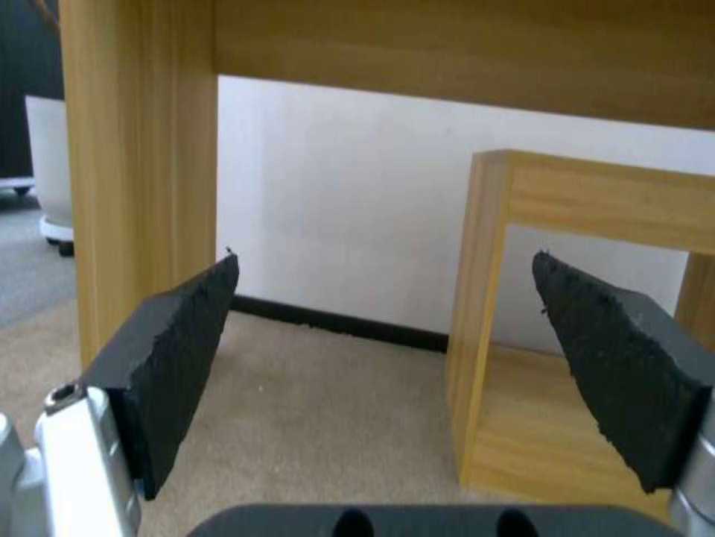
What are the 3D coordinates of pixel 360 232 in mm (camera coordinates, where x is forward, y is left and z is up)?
(1178, -12, 90)

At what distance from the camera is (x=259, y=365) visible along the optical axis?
38.96 inches

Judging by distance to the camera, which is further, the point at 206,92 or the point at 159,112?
the point at 206,92

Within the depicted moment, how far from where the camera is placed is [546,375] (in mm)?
912

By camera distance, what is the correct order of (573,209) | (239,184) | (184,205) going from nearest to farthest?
(573,209) < (184,205) < (239,184)

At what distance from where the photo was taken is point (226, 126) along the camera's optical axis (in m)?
1.190

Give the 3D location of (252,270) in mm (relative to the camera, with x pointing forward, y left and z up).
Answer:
(1245, 359, -2)

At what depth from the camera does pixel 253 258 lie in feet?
4.066

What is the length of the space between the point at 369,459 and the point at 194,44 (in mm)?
759

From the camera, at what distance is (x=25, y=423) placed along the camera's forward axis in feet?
2.341

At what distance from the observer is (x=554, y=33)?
0.749 meters

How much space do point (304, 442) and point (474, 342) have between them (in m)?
0.384

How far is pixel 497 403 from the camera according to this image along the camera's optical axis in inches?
30.91

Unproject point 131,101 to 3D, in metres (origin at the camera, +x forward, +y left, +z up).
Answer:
(0.616, 0.388, 0.217)

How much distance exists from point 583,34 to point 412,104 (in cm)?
46.9

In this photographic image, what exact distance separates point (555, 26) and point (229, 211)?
100.6 centimetres

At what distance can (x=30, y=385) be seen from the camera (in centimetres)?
81.8

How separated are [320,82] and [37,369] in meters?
0.857

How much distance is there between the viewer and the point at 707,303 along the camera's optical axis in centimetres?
83.1

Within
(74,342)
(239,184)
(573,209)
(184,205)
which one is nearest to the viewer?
(573,209)

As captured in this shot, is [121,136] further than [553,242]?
No

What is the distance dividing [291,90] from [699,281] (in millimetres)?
1162

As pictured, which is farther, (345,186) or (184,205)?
(345,186)
